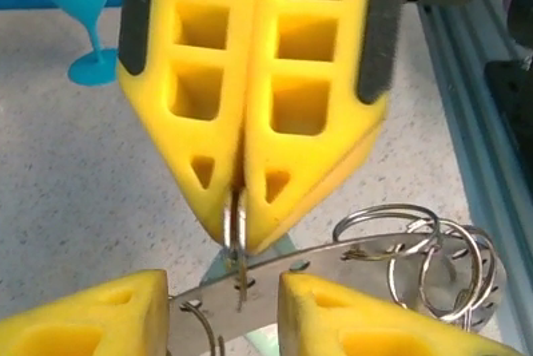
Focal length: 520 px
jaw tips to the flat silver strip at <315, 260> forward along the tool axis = 1.6 cm
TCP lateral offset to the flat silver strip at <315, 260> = Right 2.0 cm
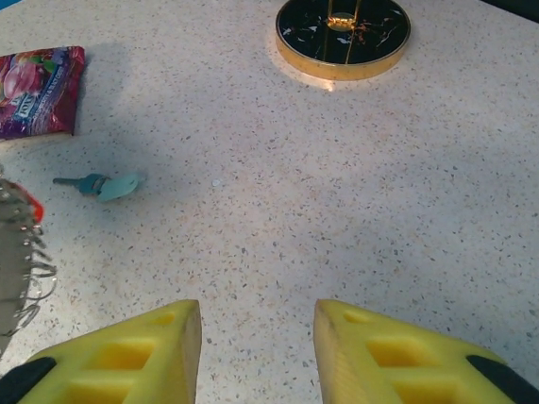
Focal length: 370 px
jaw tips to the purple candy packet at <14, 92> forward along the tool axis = 32.0 cm
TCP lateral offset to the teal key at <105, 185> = Left 14.1 cm
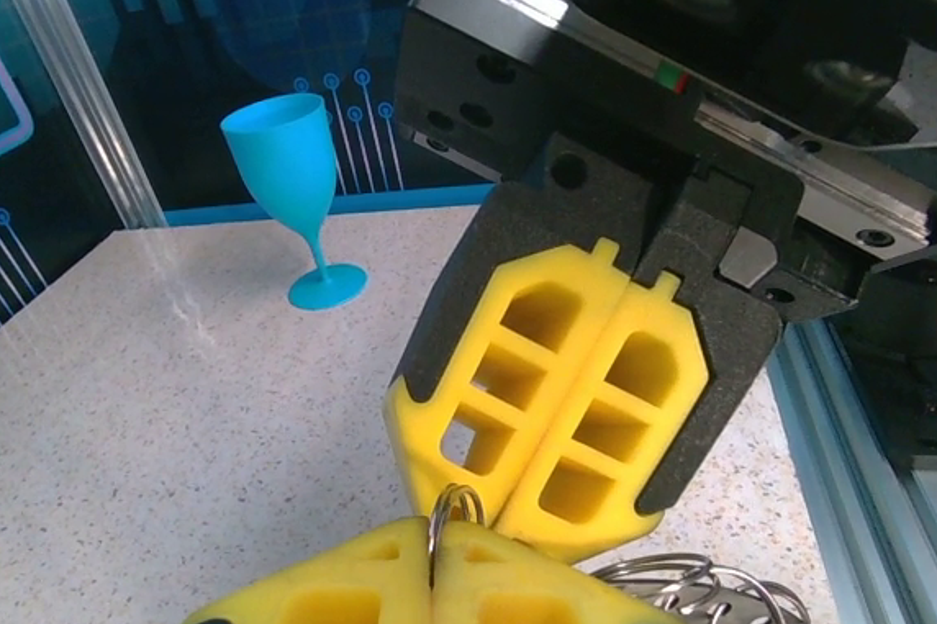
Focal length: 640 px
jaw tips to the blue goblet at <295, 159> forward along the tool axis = 41.8 cm
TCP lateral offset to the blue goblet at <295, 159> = Left 10.7 cm
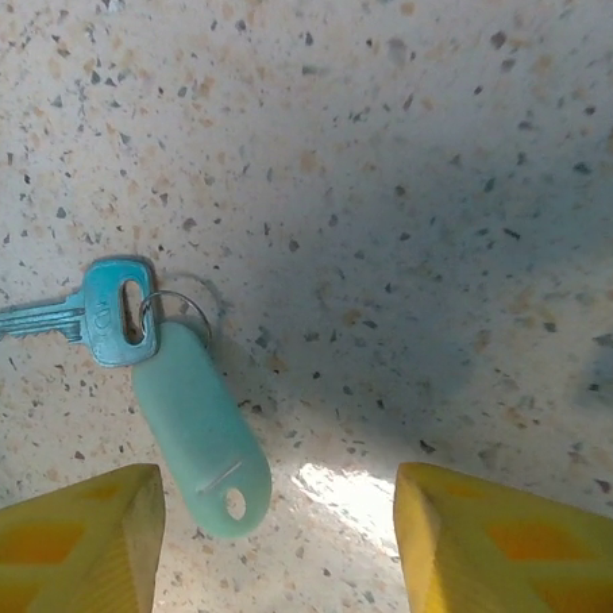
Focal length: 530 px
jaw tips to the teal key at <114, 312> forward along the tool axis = 3.8 cm
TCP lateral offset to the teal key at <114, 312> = Left 3.7 cm
